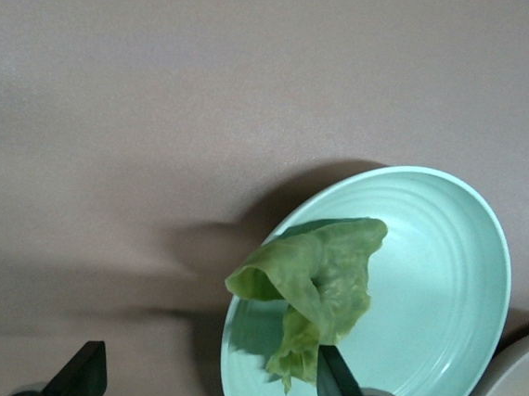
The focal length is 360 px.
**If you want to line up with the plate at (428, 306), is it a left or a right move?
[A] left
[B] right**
[B] right

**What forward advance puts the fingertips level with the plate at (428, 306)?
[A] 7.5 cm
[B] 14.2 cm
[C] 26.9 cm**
[A] 7.5 cm

